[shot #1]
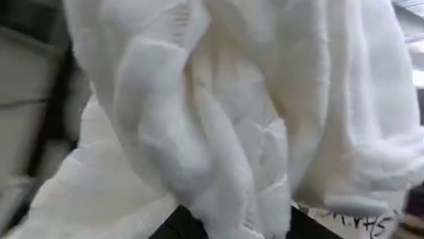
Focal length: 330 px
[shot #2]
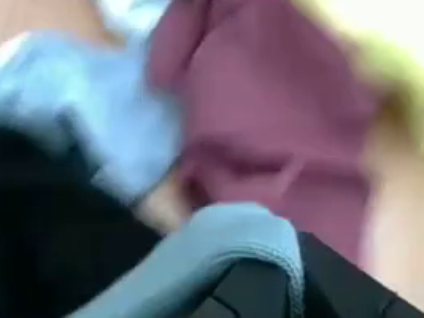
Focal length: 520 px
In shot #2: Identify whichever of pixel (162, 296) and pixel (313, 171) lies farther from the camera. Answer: Pixel (313, 171).
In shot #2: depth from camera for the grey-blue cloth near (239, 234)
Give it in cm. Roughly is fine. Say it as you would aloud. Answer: Nine centimetres.
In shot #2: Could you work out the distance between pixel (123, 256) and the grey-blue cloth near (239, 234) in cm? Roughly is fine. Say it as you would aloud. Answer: Fifteen centimetres.
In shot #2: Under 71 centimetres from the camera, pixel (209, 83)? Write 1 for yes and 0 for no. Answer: 1
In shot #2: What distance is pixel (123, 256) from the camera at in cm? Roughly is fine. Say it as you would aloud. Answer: Twenty-three centimetres.
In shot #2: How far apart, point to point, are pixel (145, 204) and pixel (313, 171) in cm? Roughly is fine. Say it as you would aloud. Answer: Eleven centimetres.
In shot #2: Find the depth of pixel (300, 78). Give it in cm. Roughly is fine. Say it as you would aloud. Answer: Thirty-five centimetres.
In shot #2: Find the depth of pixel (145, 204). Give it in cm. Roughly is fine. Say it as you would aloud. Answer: Thirty-one centimetres.
